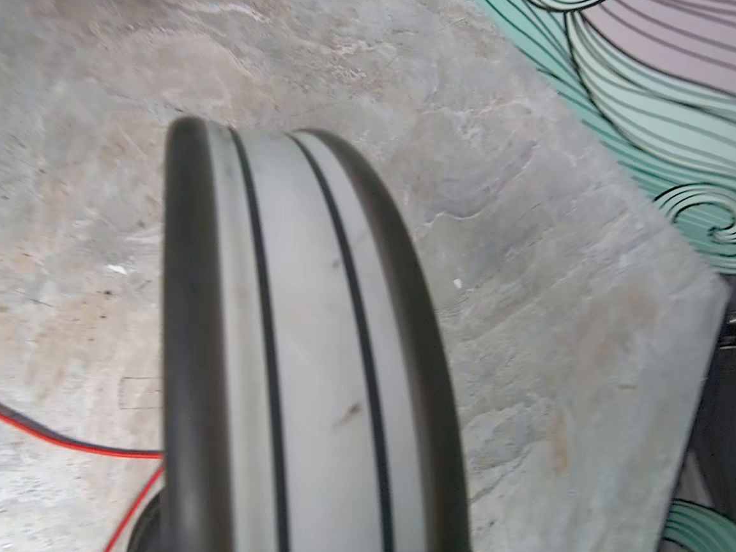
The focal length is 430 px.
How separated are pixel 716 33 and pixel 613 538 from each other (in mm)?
436

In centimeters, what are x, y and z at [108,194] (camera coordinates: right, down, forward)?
(-17.7, -5.2, 28.0)

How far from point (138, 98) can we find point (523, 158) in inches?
14.08

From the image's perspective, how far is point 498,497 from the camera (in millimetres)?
373

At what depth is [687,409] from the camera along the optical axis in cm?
50.0

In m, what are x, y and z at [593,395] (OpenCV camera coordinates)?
(0.218, 0.111, 0.443)

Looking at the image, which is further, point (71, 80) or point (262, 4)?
point (262, 4)

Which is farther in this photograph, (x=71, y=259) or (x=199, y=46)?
(x=199, y=46)

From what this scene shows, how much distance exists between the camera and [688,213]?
0.55m

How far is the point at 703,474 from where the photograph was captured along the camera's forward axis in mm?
530

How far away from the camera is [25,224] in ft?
0.84

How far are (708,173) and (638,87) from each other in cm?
12.0

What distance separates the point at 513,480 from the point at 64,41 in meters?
0.47

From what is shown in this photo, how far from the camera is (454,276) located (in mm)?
395

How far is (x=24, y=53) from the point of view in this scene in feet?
0.89

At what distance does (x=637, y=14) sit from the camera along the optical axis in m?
0.43

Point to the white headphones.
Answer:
[308, 380]

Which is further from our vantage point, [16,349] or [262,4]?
[262,4]
